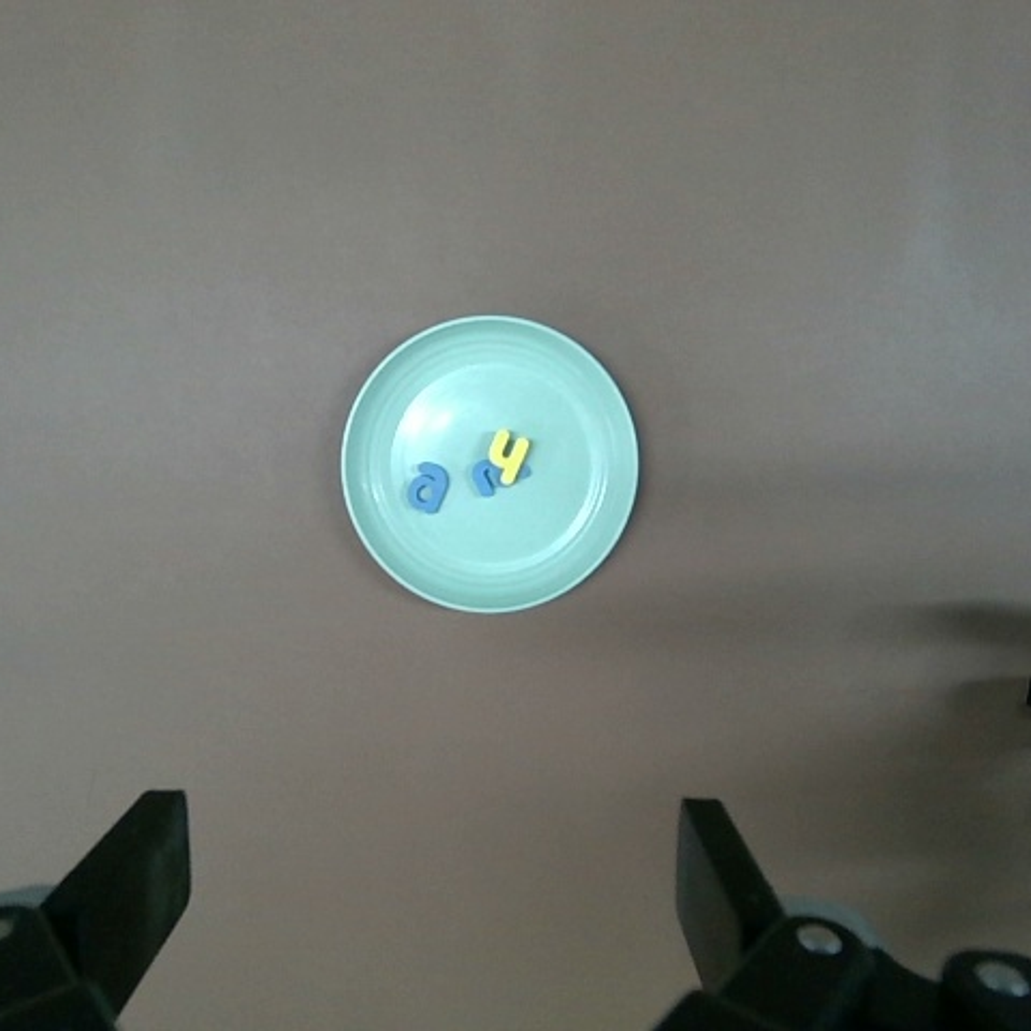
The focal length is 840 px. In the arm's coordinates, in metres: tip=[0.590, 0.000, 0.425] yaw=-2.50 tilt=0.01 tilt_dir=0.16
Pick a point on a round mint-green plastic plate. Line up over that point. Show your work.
Round mint-green plastic plate: at (512, 548)
Where the gripper would land: (480, 564)
Offset right in the image ~ 0.022 m
Offset up in the image ~ 0.011 m
Image right, in the arm's axes = (cos(yaw), sin(yaw)) = (cos(-2.50), sin(-2.50)) = (-0.801, -0.598)
Image up, in the arm's axes = (-sin(yaw), cos(yaw)) = (0.598, -0.801)
Move = offset right * image right + offset up * image up = 0.022 * (-0.801, -0.598) + 0.011 * (0.598, -0.801) = (-0.011, -0.022) m
New position = tip + move = (0.590, 0.000) + (-0.011, -0.022) = (0.579, -0.022) m
Length of the move = sqrt((-0.011)**2 + (-0.022)**2) = 0.025 m
Lined up before the move (within 0.02 m)? 0.025 >= 0.02, so no
